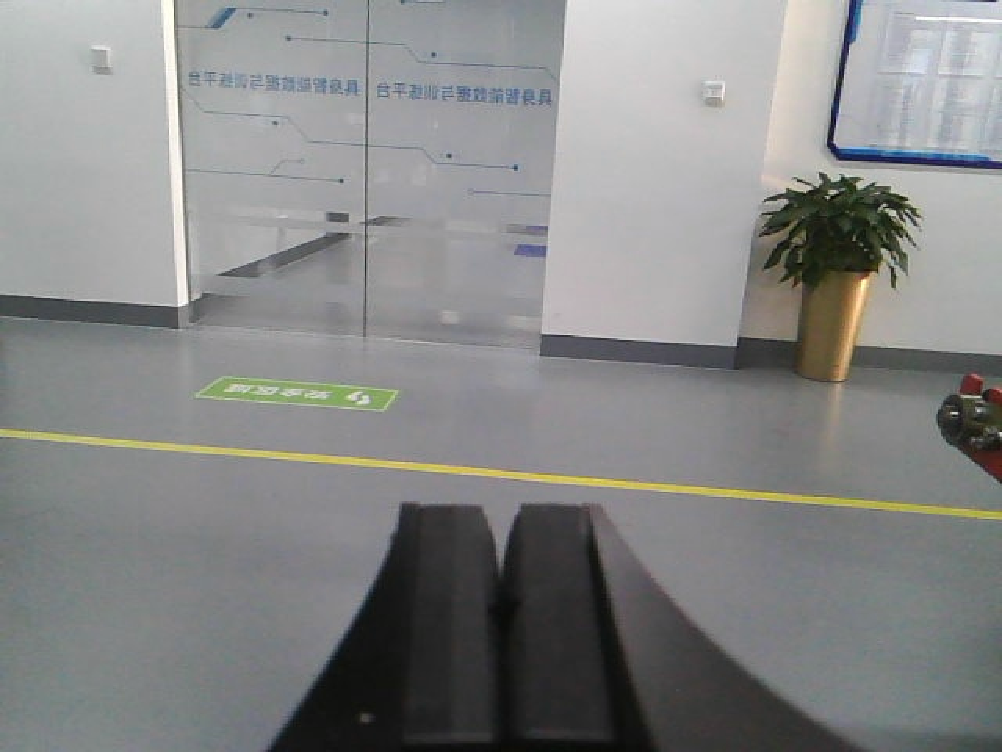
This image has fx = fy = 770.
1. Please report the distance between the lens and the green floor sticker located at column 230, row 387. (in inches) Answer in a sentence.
The green floor sticker located at column 230, row 387 appears at a camera distance of 118.7 in.
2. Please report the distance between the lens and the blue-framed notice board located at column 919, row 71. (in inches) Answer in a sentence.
The blue-framed notice board located at column 919, row 71 appears at a camera distance of 137.4 in.
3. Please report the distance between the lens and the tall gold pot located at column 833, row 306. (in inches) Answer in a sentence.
The tall gold pot located at column 833, row 306 appears at a camera distance of 137.5 in.
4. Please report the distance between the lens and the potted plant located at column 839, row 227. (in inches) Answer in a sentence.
The potted plant located at column 839, row 227 appears at a camera distance of 130.1 in.
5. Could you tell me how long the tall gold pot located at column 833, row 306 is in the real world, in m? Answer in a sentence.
The overall length of the tall gold pot located at column 833, row 306 works out to 0.490 m.
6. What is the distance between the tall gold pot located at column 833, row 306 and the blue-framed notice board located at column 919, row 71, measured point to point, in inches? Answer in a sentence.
Measured point to point, the tall gold pot located at column 833, row 306 and the blue-framed notice board located at column 919, row 71 are 44.3 in apart.
